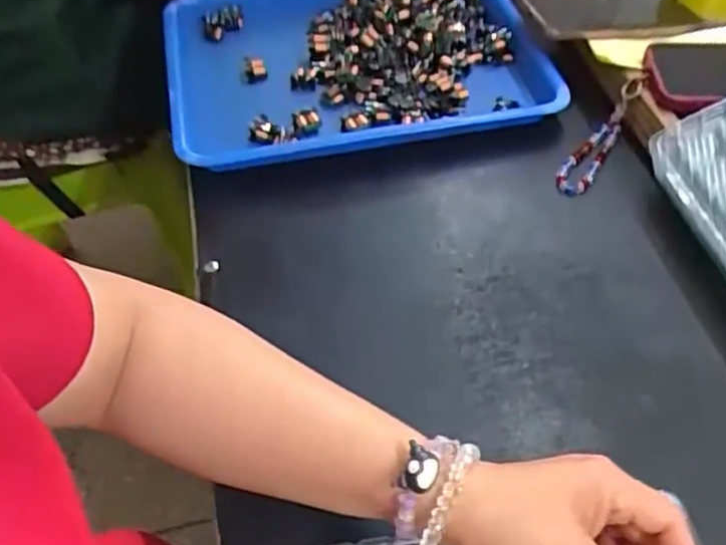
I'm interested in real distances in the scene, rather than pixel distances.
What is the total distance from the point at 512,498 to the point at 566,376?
161 mm

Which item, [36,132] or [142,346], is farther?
[36,132]

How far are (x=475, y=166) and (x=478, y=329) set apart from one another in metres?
0.168

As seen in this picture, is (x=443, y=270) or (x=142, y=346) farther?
(x=443, y=270)

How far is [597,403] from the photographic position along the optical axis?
0.443m

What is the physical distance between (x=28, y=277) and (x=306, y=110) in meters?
0.350

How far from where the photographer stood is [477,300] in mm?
492

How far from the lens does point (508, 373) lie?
1.472 ft

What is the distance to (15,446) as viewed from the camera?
0.791ft

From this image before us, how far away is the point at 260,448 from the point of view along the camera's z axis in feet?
1.115

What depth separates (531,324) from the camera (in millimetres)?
475

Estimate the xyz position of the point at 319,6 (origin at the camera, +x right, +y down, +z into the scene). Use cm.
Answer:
(-4.1, -25.9, 68.6)

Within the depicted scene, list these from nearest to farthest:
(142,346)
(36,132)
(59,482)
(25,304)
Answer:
(59,482)
(25,304)
(142,346)
(36,132)

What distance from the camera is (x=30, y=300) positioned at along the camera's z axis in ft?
0.993

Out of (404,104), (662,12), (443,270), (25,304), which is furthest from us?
(662,12)

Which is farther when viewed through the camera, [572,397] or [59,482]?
[572,397]

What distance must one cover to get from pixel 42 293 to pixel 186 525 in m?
0.333

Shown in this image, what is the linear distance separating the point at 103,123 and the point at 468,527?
2.576 ft

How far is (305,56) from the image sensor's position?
2.131ft

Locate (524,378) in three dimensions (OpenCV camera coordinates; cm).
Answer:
(10.6, 7.0, 44.7)

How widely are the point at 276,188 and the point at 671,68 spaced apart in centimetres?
36.1

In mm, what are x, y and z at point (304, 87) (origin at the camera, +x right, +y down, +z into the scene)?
(-52, -167, 637)

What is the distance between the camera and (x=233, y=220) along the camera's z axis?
0.543m
